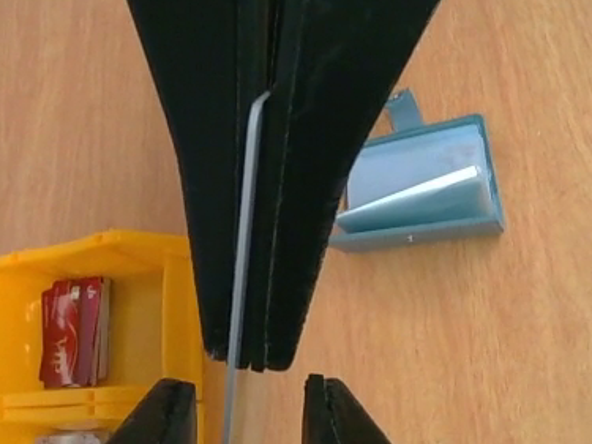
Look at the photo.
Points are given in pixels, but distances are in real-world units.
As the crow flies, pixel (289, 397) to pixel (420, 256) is 13.4 centimeters.
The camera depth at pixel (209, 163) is 7.6 centimeters.
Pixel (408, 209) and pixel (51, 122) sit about 40.3 centimeters from each other.
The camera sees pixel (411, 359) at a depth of 41.5 centimeters.
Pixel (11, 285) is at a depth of 50.3 centimeters.
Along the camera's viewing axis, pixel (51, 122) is 61.8 centimeters out.
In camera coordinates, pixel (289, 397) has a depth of 44.2 centimeters.
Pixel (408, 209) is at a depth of 39.7 centimeters.
